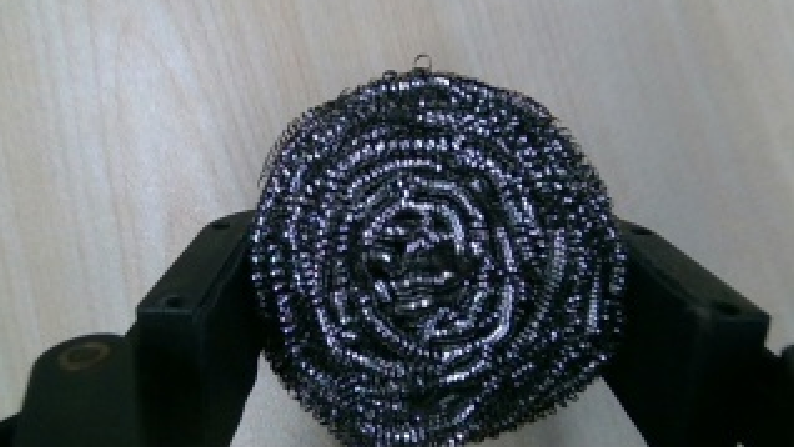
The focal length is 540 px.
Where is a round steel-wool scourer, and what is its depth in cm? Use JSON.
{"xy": [438, 248], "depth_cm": 6.3}
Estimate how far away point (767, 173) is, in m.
0.12
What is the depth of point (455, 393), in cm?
6.3
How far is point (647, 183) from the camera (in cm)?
11.8
